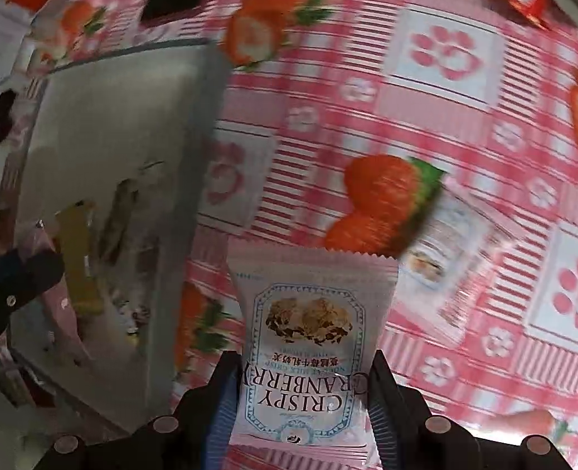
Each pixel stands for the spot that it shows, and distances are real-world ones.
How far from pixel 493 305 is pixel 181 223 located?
200 mm

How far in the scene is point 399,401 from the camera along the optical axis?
0.273ft

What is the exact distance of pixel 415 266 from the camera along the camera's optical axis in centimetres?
17.0

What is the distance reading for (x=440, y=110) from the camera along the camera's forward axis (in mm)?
187

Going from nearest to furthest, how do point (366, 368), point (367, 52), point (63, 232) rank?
point (366, 368) → point (367, 52) → point (63, 232)

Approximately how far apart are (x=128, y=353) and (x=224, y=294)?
3.90 inches

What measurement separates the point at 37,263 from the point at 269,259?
0.128m

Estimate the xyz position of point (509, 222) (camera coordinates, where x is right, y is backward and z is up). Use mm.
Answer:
(126, -168, 10)

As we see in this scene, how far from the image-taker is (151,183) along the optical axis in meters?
0.226

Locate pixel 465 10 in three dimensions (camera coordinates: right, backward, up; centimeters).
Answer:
(12.1, -18.2, 16.3)

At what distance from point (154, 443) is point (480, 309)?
18.0 cm

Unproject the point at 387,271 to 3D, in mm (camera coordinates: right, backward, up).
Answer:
(32, -108, -11)

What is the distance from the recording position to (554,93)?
0.163 meters

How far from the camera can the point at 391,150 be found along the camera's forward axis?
0.196m

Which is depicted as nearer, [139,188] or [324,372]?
[324,372]

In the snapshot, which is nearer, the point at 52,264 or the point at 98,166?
the point at 52,264

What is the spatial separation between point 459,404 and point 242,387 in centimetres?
14.6

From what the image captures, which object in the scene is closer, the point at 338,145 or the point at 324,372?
the point at 324,372

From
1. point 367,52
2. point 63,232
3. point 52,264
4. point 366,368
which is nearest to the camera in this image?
point 366,368

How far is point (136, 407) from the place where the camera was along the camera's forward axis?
9.03 inches

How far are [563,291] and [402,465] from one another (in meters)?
0.171

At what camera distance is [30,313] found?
27.1 centimetres

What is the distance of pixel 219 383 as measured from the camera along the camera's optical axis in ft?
0.307
